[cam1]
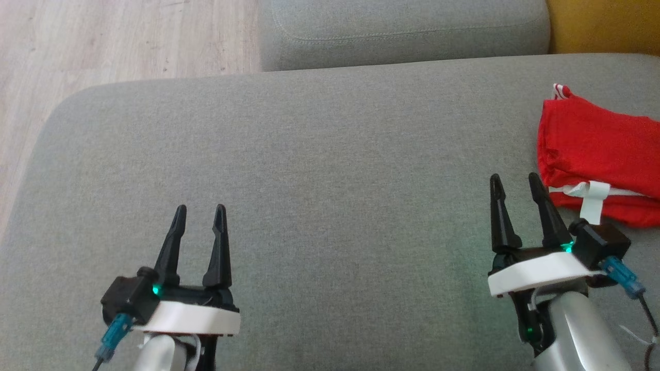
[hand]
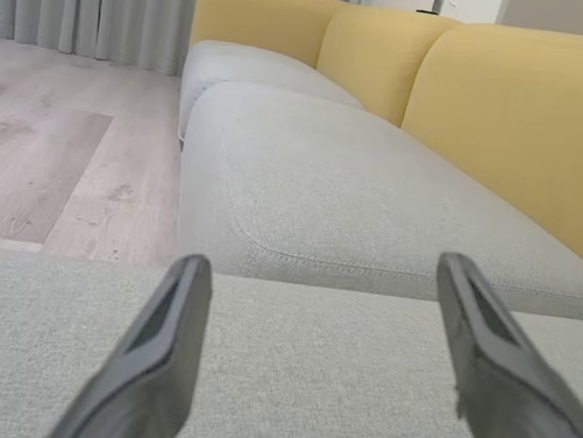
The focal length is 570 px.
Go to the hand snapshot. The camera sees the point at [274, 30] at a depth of 2.74 metres.
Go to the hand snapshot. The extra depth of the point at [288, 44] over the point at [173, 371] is 2.68 metres.
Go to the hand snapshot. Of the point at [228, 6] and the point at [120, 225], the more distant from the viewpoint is the point at [228, 6].
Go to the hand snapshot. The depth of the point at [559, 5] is 1.55 metres.
